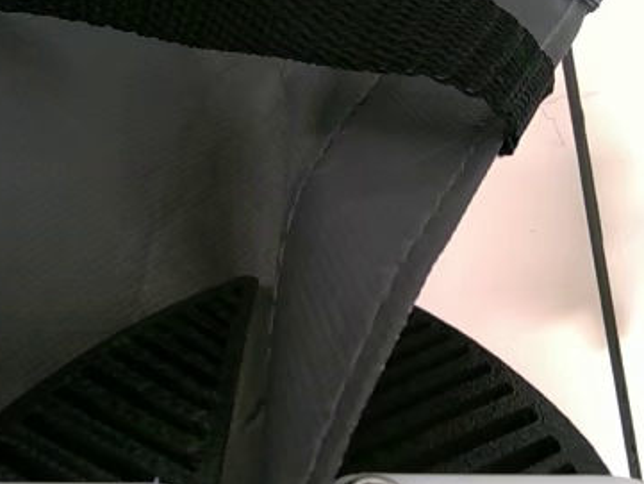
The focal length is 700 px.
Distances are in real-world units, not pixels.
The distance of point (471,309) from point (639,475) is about 239 mm.
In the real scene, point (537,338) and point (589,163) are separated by 163 mm, point to point.
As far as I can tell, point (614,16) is 619 mm from the camera.
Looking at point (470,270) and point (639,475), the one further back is point (639,475).
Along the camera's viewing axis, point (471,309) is 469 mm out.
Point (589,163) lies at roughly 571 mm from the camera.
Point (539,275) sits 516 mm from the camera.
